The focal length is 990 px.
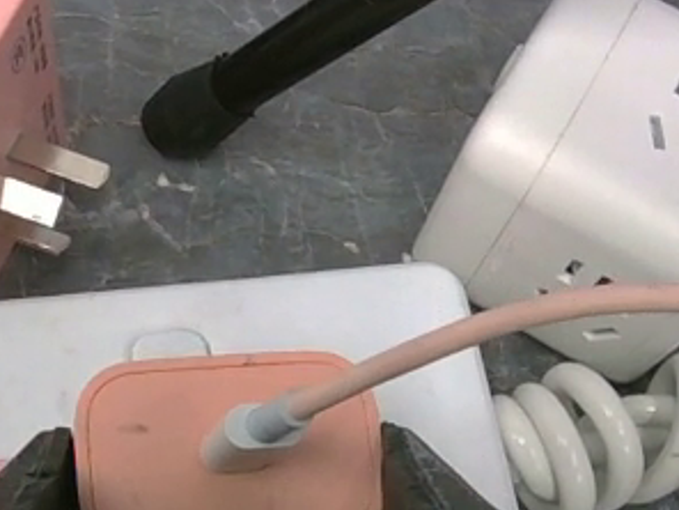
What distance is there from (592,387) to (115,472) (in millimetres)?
106

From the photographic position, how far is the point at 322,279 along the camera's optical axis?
0.197 m

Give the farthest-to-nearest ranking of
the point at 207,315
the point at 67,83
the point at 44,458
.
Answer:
the point at 67,83
the point at 207,315
the point at 44,458

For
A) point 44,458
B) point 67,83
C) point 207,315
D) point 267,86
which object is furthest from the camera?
point 67,83

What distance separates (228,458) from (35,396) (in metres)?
0.064

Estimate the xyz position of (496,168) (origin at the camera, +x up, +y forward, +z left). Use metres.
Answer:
(0.016, 0.191, -0.029)

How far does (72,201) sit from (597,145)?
0.385ft

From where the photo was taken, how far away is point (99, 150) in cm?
23.8

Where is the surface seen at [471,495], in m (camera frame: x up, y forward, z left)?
(-0.028, 0.114, -0.015)

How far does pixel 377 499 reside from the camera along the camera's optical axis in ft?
0.442

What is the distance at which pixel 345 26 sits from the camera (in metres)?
0.198

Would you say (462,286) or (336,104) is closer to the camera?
(462,286)

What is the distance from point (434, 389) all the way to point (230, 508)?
68mm

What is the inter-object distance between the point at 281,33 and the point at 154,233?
5.6 centimetres

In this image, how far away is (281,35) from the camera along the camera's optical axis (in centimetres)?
20.6

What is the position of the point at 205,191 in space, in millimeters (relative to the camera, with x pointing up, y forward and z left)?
(15, 237, 32)

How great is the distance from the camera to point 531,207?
19.3 cm

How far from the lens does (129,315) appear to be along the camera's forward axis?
18.6 cm

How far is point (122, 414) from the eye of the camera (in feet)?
0.431

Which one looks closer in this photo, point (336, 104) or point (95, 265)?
point (95, 265)

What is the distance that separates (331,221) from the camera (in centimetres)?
23.9

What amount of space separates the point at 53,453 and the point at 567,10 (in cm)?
13.5
